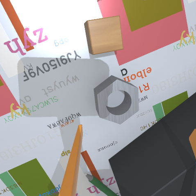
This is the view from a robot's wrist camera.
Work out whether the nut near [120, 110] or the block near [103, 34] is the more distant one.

The nut.

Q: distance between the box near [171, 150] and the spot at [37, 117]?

5.1 in.

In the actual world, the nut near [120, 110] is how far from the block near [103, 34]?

2.9 in.

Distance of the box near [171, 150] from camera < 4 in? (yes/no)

No.

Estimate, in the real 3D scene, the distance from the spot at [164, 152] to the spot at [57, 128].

4.2 in.

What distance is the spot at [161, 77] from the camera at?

7.1 in.

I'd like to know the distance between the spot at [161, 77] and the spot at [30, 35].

5.2 in.

